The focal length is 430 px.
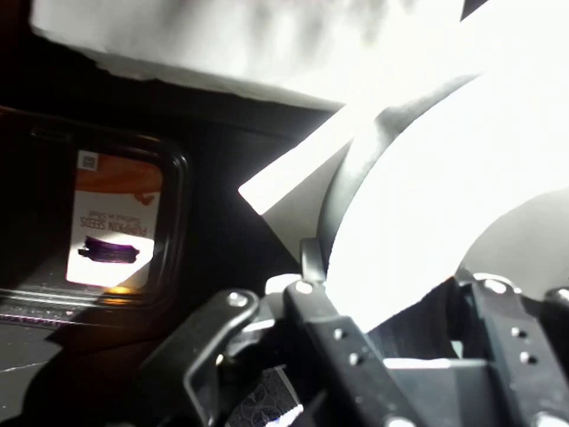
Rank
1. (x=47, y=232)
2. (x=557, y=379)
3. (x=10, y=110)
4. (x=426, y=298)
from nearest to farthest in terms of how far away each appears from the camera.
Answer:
(x=557, y=379) → (x=426, y=298) → (x=10, y=110) → (x=47, y=232)

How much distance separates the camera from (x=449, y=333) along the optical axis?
0.142 meters

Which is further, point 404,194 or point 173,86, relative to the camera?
point 173,86

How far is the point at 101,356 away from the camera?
12.42 inches

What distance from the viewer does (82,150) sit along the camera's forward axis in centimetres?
27.2

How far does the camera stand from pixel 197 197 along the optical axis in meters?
0.287

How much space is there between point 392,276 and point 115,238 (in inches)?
8.26

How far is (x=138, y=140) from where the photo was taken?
0.896 feet

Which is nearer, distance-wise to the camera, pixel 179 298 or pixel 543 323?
pixel 543 323

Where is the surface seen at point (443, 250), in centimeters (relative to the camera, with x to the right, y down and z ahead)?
(5.1, 1.2, 13.7)

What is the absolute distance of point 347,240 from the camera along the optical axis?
5.31 inches

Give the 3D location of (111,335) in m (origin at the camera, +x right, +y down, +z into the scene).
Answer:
(-0.123, 0.087, 0.311)

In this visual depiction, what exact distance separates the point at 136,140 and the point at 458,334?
218mm

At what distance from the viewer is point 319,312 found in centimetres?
10.9

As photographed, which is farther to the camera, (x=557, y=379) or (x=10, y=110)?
(x=10, y=110)

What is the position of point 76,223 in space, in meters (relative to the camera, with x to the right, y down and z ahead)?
(-0.134, 0.006, 0.284)

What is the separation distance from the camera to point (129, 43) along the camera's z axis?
0.201 metres

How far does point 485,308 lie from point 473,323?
0.041 ft

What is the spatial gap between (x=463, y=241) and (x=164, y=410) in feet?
0.328

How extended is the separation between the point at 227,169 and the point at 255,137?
0.027 meters

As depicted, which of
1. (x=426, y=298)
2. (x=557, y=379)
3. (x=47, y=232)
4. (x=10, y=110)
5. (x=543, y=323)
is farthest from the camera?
(x=47, y=232)

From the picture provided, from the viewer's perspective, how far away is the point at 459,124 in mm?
120

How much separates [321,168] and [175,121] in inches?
5.09
